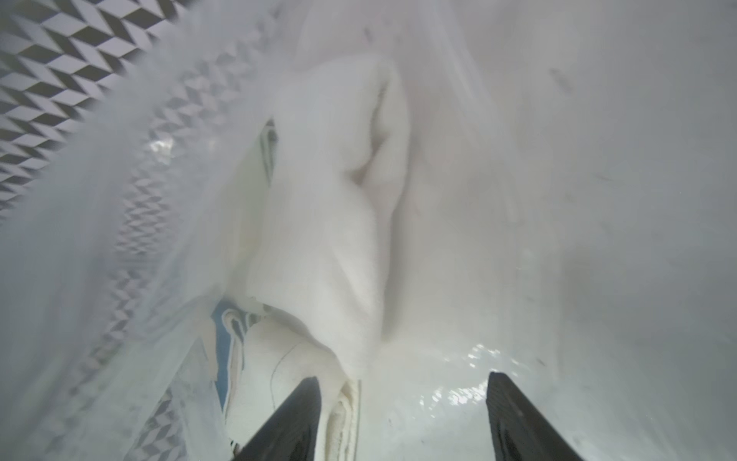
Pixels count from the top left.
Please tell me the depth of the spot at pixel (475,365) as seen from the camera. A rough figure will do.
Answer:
approx. 5 in
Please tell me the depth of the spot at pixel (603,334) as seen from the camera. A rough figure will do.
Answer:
approx. 4 in
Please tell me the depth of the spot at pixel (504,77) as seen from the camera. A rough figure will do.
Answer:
approx. 5 in
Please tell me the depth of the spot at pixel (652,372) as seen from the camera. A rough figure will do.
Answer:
approx. 4 in
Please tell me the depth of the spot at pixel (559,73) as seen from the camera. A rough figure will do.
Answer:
approx. 5 in
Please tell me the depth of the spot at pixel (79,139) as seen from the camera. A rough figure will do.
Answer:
approx. 12 in
